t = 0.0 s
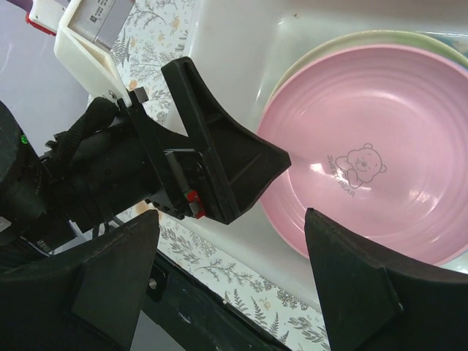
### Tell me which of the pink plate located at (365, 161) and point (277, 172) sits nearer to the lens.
point (277, 172)

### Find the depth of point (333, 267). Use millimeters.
105 mm

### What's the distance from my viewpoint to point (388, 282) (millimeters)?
68 mm

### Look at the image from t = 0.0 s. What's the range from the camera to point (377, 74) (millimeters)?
240 mm

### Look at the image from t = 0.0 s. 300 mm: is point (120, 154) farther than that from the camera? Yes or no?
no

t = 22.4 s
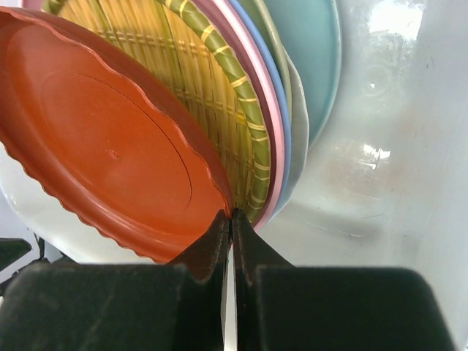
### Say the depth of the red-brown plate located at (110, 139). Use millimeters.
172 mm

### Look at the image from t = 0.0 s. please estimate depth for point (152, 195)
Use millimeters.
213 mm

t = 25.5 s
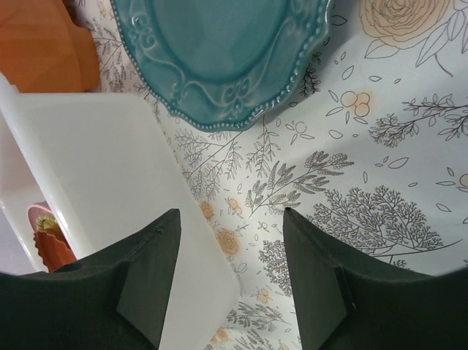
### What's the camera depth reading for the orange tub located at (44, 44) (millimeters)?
291 mm

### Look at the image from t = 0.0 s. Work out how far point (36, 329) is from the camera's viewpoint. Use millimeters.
61 mm

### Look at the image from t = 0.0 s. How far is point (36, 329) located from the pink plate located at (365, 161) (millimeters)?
260 mm

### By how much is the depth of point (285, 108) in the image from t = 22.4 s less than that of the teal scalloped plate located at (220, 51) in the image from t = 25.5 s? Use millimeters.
72 mm

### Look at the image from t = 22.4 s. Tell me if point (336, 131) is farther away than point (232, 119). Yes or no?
yes

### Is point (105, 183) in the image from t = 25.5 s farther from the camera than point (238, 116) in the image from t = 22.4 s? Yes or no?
yes

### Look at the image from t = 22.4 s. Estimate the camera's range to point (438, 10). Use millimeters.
154 mm

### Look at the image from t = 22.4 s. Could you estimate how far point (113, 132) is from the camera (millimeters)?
166 mm

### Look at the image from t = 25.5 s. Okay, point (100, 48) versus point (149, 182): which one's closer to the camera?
point (149, 182)

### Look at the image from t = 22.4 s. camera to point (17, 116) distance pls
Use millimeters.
181 mm

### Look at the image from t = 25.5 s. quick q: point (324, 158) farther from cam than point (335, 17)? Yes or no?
yes

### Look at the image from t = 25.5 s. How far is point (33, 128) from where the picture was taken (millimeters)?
198 mm

